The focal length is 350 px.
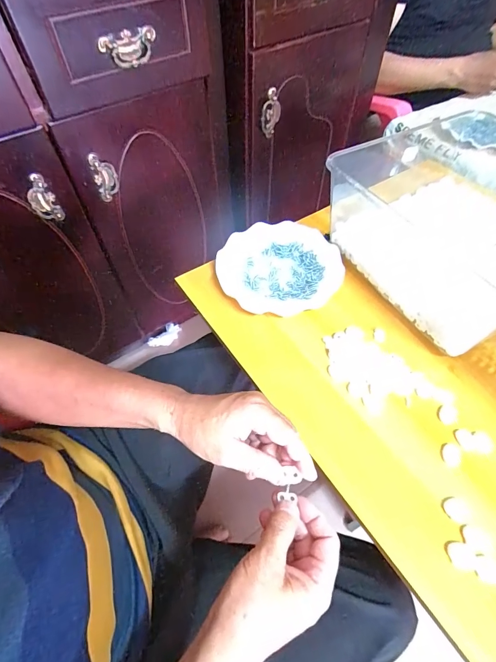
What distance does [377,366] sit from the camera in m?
0.433

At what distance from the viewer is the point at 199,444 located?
0.319 metres

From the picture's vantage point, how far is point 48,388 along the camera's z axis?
0.344 metres

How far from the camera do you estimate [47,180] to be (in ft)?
1.911

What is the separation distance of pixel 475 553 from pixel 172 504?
0.336 metres

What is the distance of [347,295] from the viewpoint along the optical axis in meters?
0.482

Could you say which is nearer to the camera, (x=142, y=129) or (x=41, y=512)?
(x=41, y=512)

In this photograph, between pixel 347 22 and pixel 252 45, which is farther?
pixel 347 22

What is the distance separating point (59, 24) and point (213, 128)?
0.303 meters

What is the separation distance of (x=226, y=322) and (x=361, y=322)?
0.598 feet

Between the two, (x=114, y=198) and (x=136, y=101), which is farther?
(x=114, y=198)

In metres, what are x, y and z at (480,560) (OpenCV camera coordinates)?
(0.213, 0.210, 0.316)

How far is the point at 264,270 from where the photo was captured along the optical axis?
52.9 cm

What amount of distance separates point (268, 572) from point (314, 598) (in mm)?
42

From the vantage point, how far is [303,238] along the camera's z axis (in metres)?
0.554

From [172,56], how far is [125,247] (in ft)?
1.185

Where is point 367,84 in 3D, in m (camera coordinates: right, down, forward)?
(0.283, -0.582, 0.817)

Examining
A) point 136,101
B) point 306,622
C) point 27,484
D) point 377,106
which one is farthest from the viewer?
point 377,106

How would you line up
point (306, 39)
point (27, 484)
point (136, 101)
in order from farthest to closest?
point (306, 39) → point (136, 101) → point (27, 484)

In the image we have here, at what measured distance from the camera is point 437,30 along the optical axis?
2.815 ft

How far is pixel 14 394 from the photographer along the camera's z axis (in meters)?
0.345

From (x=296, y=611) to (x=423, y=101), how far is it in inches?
41.48

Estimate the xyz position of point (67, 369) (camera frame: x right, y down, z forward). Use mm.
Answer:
(-183, 39, 349)
